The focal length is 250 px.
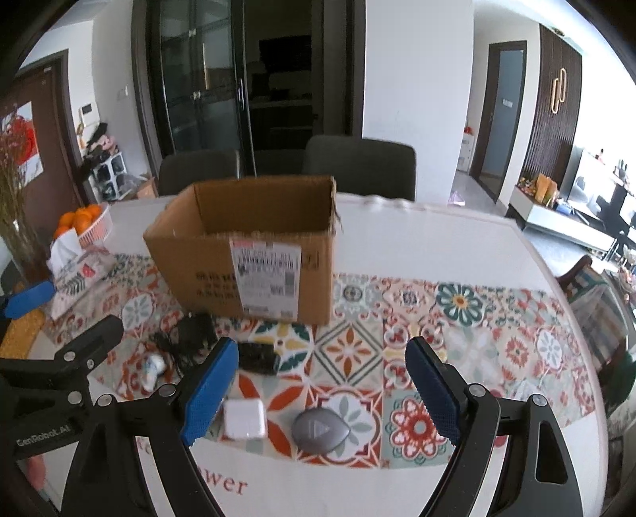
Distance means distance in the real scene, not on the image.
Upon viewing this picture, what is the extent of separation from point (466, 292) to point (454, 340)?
0.357 ft

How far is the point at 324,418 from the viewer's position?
0.222 m

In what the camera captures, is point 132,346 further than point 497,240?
No

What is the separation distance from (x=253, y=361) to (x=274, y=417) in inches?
2.81

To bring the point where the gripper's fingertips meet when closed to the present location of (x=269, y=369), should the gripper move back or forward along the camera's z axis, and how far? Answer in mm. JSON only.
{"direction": "forward", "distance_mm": 141}

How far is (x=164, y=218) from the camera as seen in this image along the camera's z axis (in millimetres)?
286

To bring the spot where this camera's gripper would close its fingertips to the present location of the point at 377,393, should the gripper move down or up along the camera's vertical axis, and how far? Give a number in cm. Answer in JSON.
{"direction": "down", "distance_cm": 10.7}

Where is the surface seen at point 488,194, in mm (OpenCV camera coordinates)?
(2168, -1027, 2520)

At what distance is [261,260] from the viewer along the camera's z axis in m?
0.247

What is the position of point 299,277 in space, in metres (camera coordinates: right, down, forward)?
(-0.023, 0.004, 0.261)

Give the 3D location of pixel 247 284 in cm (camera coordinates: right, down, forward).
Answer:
(-8.6, 1.2, 27.6)

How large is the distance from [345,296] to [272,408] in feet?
0.653

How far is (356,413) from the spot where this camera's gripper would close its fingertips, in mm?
176

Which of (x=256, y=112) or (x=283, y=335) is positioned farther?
(x=256, y=112)

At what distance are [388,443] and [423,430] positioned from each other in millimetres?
45

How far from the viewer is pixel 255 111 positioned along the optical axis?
2736 mm

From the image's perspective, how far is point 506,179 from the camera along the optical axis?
2.034m

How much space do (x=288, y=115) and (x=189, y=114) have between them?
1850 millimetres

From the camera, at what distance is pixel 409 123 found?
112.9 cm

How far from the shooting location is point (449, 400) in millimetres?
66

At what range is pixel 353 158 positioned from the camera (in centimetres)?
72.7

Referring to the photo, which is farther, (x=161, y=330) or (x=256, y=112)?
(x=256, y=112)

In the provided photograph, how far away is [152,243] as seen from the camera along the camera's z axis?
24.9cm

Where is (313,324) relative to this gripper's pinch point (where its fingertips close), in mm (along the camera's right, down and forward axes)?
(-11, 32, 200)

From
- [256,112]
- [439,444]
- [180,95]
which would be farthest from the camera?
[256,112]

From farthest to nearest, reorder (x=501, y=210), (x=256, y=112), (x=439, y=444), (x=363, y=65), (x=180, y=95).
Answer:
(x=256, y=112)
(x=501, y=210)
(x=180, y=95)
(x=363, y=65)
(x=439, y=444)

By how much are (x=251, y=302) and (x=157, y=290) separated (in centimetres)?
23.5
